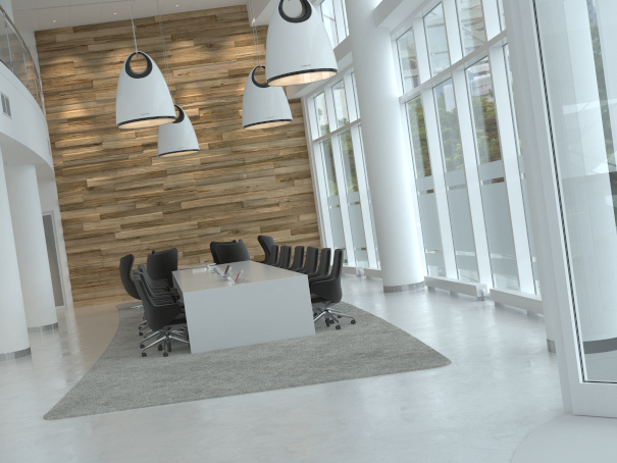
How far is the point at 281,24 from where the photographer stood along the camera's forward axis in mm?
10700

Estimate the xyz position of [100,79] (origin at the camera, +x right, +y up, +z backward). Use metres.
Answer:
(-5.00, 3.67, -21.50)

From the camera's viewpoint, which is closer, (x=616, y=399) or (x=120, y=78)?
(x=616, y=399)

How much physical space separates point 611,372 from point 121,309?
47.5ft

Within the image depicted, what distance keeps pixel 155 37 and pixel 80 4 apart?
249 cm

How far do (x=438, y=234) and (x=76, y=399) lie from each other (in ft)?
25.9

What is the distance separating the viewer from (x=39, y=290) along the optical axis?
16.3 meters

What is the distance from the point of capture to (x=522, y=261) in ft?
36.3

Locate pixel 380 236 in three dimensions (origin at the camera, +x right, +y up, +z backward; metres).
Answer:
(1.18, -0.08, -14.98)

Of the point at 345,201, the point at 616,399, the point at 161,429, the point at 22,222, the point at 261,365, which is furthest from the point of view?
the point at 345,201

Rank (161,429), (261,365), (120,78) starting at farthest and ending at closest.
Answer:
(120,78), (261,365), (161,429)

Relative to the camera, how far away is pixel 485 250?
498 inches

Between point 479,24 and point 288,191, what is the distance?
10848 mm

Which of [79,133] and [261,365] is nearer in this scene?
[261,365]

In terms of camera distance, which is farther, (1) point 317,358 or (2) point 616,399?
(1) point 317,358

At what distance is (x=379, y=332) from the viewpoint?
33.8ft

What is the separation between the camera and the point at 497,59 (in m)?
11.0

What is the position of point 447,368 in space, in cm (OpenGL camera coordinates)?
(117, -116, -774)

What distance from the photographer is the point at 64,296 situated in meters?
21.5

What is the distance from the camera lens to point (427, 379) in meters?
7.36

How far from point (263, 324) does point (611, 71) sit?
20.3ft

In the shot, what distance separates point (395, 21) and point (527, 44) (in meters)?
9.20

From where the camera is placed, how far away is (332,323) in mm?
11678
